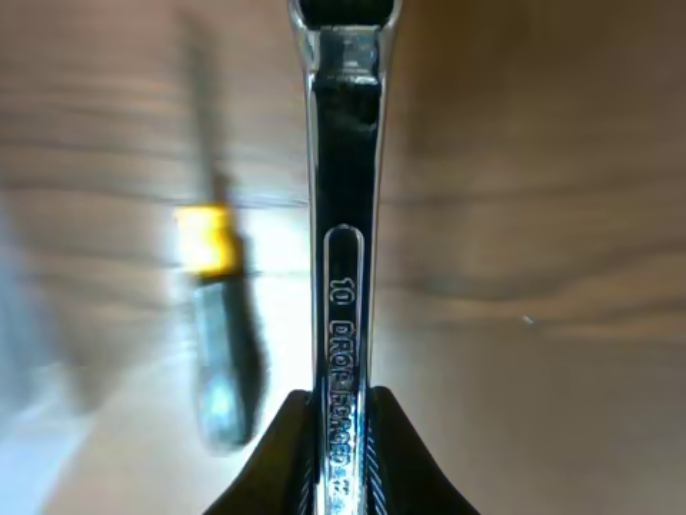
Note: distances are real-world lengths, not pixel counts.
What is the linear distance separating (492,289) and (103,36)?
15.6cm

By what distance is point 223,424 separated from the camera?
18.6 cm

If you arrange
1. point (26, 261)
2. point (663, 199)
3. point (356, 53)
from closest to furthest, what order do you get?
1. point (356, 53)
2. point (663, 199)
3. point (26, 261)

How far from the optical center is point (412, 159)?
0.504ft

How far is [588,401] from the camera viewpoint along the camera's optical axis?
7.51 inches

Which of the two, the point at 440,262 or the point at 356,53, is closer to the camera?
the point at 356,53

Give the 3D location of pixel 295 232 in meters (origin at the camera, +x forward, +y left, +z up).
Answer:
(0.166, 0.017, 0.009)

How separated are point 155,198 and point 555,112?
0.449 ft

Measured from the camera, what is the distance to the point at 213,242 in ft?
0.521

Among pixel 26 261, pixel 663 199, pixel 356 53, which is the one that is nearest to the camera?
pixel 356 53

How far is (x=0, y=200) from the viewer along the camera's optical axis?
16.8 centimetres

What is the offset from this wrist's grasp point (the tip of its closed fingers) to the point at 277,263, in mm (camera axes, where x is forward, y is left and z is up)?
(77, 21, 32)

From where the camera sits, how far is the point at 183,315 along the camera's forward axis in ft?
0.604

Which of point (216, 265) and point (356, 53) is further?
point (216, 265)

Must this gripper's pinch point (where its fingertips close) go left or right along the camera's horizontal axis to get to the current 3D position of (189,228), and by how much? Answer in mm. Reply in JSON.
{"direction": "left", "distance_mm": 52}

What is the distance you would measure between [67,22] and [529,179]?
156 mm

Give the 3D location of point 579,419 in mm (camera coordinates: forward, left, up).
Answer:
(195, -99, -68)

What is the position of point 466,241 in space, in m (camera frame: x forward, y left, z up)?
(0.164, -0.043, 0.006)

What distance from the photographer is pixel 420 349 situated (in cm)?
18.4

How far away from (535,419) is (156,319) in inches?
6.39

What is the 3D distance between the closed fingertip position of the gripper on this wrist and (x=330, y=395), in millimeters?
18

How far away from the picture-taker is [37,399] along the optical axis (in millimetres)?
208

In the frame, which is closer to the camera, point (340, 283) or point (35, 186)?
point (340, 283)

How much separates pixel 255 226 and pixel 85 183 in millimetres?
63

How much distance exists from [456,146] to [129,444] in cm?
19.7

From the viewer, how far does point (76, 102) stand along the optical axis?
0.151 m

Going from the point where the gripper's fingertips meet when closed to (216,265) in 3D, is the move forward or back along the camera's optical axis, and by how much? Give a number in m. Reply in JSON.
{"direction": "forward", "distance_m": 0.067}
